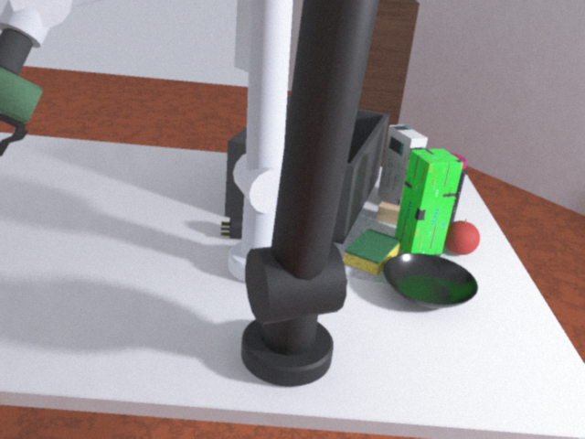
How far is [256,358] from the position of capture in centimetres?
82.9

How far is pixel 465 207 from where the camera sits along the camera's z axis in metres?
1.425

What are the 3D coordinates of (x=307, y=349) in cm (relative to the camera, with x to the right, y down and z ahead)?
(2.1, 18.5, 84.7)

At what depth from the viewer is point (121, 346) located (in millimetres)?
876

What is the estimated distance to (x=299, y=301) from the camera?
77.9 centimetres

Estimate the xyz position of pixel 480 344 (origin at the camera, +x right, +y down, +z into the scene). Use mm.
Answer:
(302, 200, 957)

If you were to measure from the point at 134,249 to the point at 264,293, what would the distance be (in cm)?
43.3

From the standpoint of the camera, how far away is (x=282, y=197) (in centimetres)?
72.9

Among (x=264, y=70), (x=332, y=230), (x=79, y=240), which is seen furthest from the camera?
(x=79, y=240)

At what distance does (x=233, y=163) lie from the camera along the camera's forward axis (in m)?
1.205

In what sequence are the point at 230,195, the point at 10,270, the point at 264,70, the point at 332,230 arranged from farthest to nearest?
the point at 230,195 → the point at 10,270 → the point at 264,70 → the point at 332,230

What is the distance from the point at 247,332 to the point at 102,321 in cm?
23.2

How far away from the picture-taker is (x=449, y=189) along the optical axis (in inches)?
44.24

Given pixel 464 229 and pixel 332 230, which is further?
pixel 464 229

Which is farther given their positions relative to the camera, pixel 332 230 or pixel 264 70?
pixel 264 70

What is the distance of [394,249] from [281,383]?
1.406 ft

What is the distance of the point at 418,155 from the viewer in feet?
3.657

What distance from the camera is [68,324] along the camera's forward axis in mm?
909

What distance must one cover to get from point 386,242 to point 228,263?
1.022 feet

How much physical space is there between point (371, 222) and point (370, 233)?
0.117 meters

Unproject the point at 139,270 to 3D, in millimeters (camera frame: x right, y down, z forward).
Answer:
(-272, 90, 1058)

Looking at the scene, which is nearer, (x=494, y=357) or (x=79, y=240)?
(x=494, y=357)

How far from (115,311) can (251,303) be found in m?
0.253
